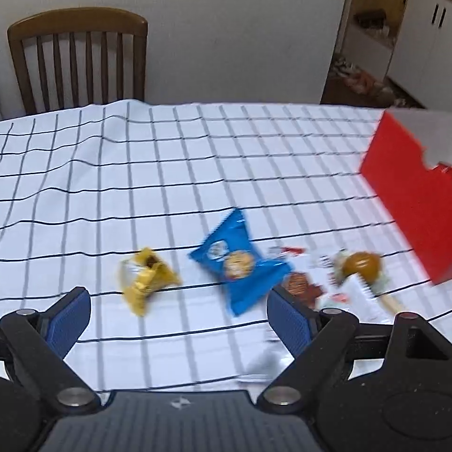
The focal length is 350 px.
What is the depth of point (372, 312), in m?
0.260
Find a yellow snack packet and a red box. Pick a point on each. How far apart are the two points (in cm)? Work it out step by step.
Yellow snack packet: at (142, 273), depth ~ 29.2 cm
Red box: at (448, 235), depth ~ 30.3 cm
Gap in the image plane ~ 32.7 cm
Depth gap = 30.3 - 29.2 = 1.1 cm
Total distance = sqrt(gap in the image plane**2 + depth gap**2) = sqrt(32.7**2 + 1.1**2) = 32.7 cm
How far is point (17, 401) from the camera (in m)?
0.055
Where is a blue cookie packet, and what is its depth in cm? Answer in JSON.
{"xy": [226, 252], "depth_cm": 31.1}
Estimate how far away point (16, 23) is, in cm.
89.0
